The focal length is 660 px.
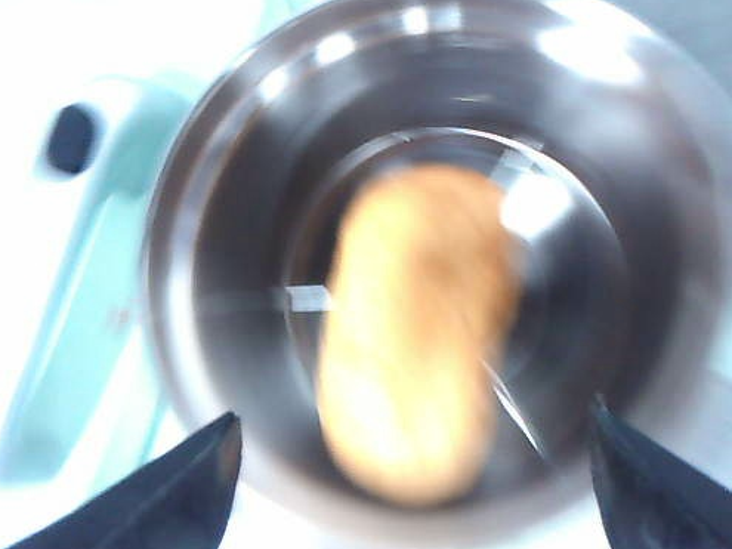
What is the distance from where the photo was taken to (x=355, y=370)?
178mm

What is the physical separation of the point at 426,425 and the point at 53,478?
0.141 meters

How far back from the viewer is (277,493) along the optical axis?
181 millimetres

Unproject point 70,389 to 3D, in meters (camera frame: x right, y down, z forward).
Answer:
(-0.096, 0.038, 0.227)

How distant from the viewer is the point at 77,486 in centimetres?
24.1

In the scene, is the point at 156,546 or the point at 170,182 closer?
the point at 156,546

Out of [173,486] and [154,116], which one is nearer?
[173,486]

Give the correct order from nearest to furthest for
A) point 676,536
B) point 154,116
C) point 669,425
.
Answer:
point 676,536
point 669,425
point 154,116

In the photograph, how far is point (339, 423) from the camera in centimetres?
18.4

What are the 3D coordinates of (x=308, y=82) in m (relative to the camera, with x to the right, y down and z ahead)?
(-0.016, -0.053, 0.185)

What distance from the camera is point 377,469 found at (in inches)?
7.07

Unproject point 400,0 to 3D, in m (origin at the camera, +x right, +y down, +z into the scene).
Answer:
(0.009, -0.071, 0.173)

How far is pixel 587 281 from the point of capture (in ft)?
0.698

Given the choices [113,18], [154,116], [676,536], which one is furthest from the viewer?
[113,18]

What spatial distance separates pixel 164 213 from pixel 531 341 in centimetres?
11.9

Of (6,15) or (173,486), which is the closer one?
(173,486)

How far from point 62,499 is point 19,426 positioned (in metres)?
0.040

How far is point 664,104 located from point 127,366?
0.625 feet

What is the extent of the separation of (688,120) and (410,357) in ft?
0.291

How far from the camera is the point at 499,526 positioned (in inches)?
6.66

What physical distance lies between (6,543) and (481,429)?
0.580 ft

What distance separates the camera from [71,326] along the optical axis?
8.68 inches

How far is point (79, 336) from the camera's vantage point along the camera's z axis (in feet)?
0.734
